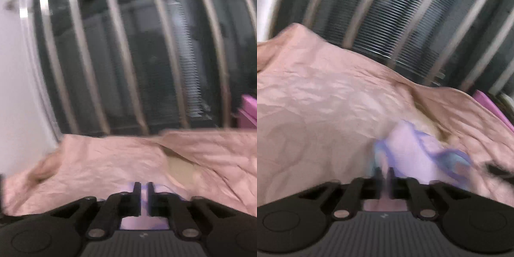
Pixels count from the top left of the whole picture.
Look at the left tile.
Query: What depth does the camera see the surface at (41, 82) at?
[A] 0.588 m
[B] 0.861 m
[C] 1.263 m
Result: A
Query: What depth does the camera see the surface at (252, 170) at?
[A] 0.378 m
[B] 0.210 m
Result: B
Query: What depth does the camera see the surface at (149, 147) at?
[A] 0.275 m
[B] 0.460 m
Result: B
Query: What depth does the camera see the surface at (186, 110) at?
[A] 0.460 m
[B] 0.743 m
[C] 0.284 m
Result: A
